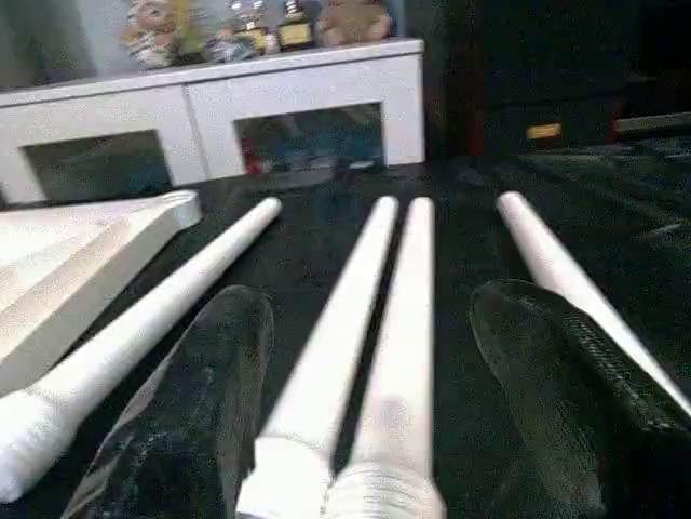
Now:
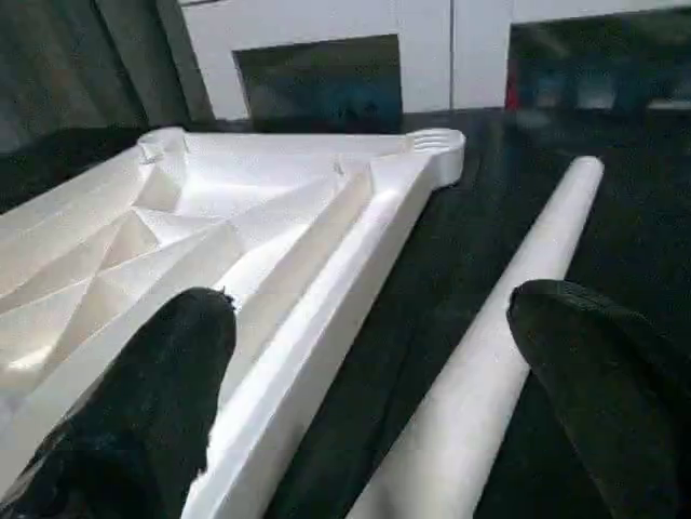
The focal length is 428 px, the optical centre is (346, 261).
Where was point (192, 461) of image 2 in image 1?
on the gripper
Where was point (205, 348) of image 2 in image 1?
on the gripper
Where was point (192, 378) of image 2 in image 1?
on the gripper
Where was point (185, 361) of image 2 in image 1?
on the gripper
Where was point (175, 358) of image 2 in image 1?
on the gripper
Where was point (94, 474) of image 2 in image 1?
on the gripper
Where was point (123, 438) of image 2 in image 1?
on the gripper
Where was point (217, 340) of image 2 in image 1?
on the gripper
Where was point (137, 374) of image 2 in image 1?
on the gripper
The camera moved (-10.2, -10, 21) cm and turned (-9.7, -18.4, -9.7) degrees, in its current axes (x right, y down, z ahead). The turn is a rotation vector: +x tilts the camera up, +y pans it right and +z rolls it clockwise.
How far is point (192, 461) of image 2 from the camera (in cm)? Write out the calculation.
Same point in image 1: it moves with the camera, so can't triangulate
Depth by eye: about 7.1 cm
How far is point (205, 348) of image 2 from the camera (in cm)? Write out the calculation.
Same point in image 1: it moves with the camera, so can't triangulate
Depth by eye: about 7.9 cm
